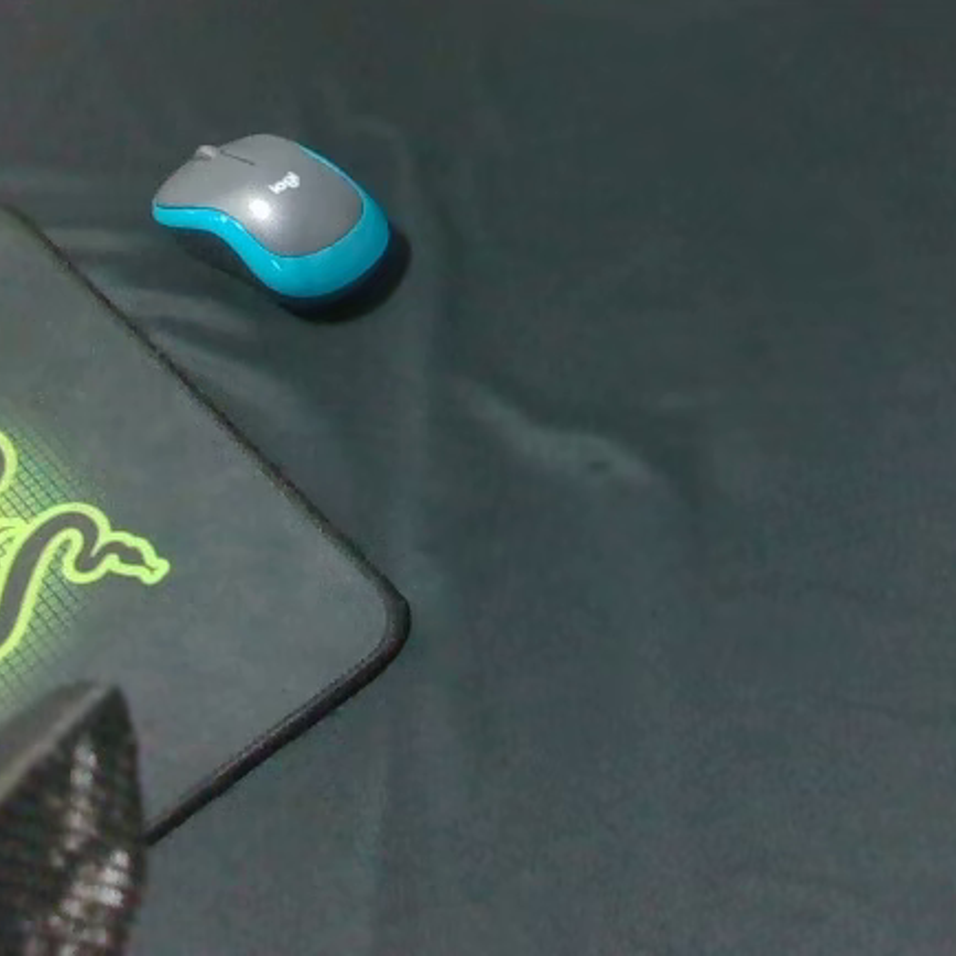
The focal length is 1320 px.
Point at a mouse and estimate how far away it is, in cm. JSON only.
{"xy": [274, 212], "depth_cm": 46.5}
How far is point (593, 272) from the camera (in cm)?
49.7
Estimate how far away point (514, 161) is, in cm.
54.1
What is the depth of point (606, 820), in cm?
36.0
